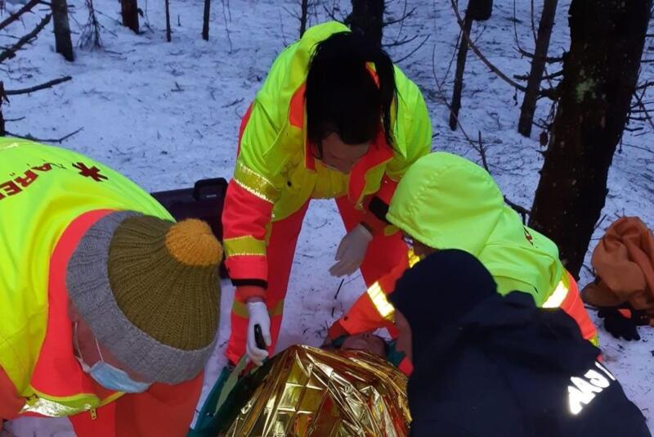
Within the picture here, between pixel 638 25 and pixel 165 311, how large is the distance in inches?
83.7

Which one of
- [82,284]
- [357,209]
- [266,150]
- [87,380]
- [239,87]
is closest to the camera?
[82,284]

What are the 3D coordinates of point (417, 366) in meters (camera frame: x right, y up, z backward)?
(0.19, -0.31, -1.22)

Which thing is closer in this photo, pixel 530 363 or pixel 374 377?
pixel 530 363

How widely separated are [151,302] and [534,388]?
0.74 m

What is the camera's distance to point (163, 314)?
3.55 ft

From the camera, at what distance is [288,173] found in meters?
2.03

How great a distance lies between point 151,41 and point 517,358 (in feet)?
19.9

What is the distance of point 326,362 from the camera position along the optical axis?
2.00 meters

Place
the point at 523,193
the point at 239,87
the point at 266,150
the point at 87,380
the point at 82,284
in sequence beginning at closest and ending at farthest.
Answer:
the point at 82,284, the point at 87,380, the point at 266,150, the point at 523,193, the point at 239,87

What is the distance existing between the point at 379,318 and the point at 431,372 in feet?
2.80

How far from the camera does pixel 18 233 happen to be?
122 cm

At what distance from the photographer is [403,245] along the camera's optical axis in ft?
8.26

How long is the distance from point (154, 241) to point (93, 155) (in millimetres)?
3359

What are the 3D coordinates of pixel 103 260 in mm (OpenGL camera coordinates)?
(-417, -79, -1089)

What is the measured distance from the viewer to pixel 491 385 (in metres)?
1.11

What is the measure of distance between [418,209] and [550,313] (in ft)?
1.97

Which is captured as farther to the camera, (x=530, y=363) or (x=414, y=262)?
(x=414, y=262)

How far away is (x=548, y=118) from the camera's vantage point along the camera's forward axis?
3648 mm

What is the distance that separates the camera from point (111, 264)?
1.08 meters

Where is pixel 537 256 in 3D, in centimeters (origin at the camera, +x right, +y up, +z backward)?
(62, -11, -173)

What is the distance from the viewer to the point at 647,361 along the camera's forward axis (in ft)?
8.40
